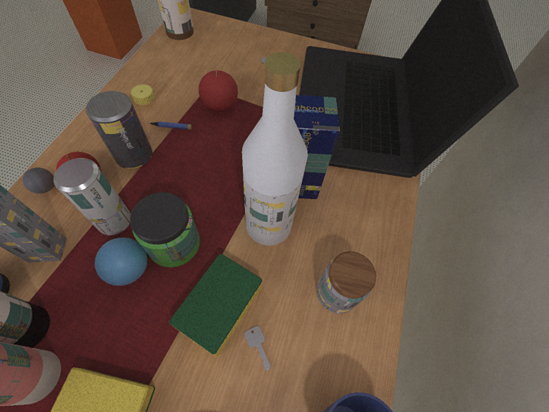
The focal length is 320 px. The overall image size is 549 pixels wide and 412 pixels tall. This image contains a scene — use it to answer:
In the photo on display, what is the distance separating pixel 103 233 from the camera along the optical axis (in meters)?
0.491

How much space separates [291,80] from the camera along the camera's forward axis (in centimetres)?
26.7

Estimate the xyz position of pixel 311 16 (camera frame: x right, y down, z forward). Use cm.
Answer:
(20.4, -105.2, 176.3)

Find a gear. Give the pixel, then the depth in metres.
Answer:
(143, 94), 0.638 metres

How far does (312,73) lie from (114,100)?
1.382ft

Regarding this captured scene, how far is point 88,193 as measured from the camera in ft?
1.314

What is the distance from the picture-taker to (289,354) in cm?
43.0

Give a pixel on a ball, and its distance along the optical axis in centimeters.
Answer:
(121, 261), 41.6 centimeters

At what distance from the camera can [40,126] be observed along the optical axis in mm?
1620

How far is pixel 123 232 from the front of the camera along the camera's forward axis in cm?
50.4

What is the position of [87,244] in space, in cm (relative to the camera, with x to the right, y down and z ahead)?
(-29.0, 6.0, 49.1)

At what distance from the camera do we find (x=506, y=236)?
21.99 inches

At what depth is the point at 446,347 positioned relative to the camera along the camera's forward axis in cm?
63.7

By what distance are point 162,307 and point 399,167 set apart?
18.41 inches

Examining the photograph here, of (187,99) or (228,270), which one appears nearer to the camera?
(228,270)

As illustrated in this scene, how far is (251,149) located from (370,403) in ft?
1.003

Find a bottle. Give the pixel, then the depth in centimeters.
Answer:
(274, 156), 33.1 centimeters

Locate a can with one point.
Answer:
(92, 195)

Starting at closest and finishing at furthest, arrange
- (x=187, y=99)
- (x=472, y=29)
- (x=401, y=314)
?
(x=401, y=314) → (x=472, y=29) → (x=187, y=99)

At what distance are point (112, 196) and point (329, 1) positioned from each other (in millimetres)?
1638

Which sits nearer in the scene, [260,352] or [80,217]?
[260,352]
